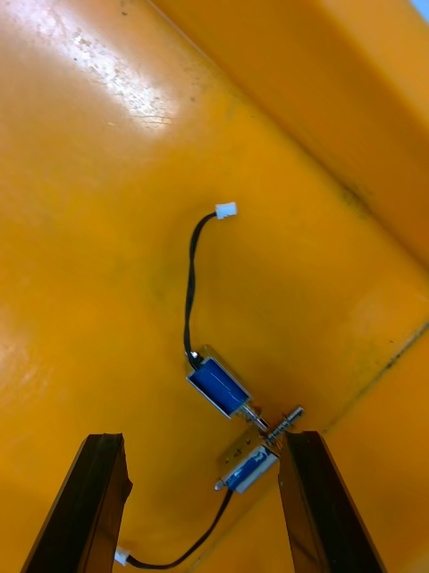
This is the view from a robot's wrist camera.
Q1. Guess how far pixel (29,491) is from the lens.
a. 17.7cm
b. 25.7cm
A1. a.

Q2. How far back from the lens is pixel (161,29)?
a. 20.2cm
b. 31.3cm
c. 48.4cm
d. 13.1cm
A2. d.

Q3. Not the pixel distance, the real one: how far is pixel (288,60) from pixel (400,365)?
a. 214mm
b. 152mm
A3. b.

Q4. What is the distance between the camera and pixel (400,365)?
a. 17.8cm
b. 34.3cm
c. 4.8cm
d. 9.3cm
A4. a.

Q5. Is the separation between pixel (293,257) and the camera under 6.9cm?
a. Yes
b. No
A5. b.

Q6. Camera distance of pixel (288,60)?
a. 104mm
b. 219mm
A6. a.

